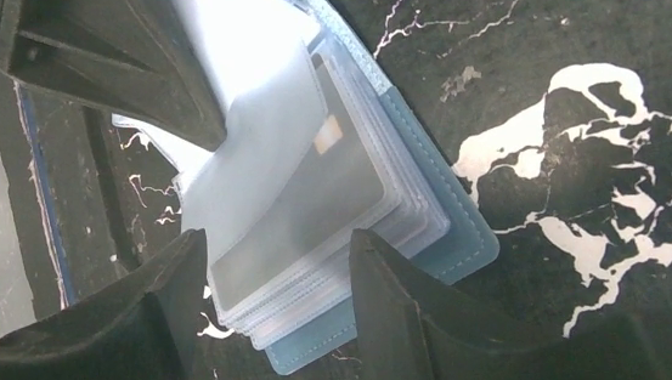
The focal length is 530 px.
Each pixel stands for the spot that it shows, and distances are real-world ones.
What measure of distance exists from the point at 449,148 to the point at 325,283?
0.057 meters

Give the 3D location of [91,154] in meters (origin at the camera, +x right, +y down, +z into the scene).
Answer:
(-0.138, -0.020, 0.285)

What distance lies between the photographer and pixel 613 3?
127 mm

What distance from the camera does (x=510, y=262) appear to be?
148mm

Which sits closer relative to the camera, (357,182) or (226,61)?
(357,182)

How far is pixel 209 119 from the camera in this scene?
0.186 metres

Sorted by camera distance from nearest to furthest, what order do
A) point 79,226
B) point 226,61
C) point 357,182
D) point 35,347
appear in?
point 35,347
point 357,182
point 226,61
point 79,226

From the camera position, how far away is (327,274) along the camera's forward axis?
0.166m

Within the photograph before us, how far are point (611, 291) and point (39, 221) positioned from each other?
1.059 ft

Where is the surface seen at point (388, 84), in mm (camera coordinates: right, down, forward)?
(16, -32, 162)

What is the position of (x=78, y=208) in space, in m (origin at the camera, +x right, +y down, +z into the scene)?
(-0.153, 0.011, 0.299)

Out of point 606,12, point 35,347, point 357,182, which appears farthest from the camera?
point 357,182

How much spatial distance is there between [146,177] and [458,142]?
159 mm

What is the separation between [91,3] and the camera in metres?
0.157

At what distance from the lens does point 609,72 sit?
12.9cm

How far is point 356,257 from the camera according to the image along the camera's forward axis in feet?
0.439

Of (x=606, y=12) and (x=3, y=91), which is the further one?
(x=3, y=91)

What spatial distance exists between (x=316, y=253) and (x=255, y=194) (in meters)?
0.036

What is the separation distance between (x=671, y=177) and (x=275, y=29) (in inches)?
4.58

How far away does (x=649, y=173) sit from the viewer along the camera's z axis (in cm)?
12.7

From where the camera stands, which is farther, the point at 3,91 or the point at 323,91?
the point at 3,91

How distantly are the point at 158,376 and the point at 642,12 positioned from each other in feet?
0.419

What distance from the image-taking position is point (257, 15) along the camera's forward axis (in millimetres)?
169
